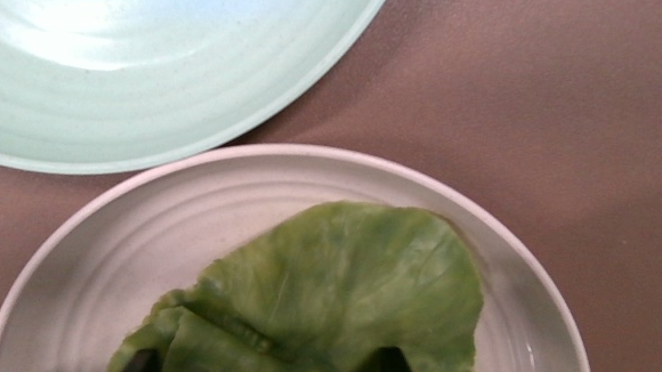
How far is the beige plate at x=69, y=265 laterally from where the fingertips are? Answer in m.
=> left: 0.06
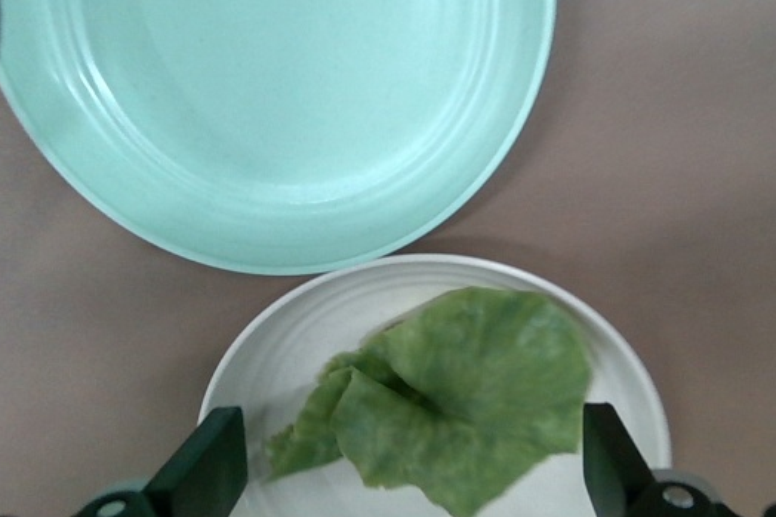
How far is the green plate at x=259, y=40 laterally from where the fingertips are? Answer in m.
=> left: 0.06
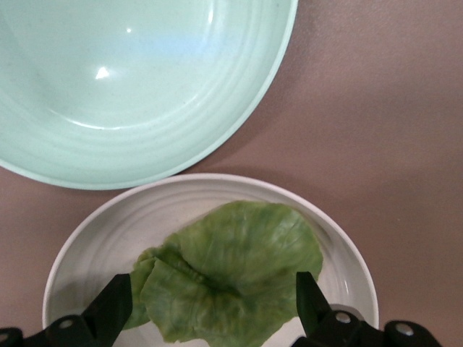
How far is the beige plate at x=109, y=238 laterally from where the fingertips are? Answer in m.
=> left: 0.06
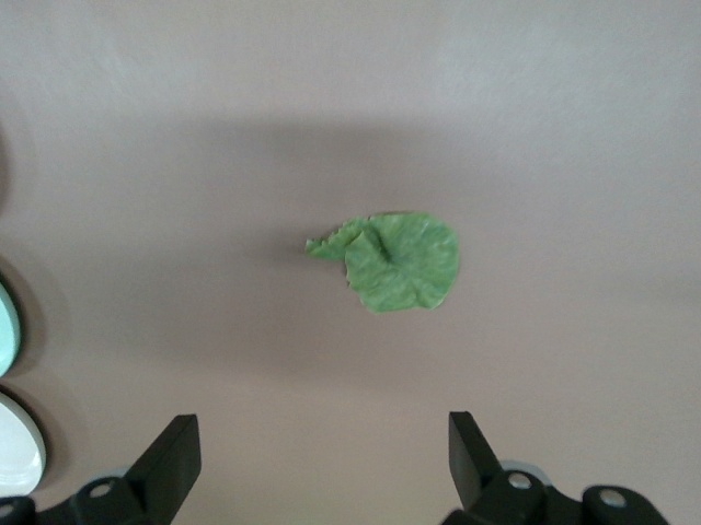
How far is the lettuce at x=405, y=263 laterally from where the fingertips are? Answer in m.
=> right: 0.06
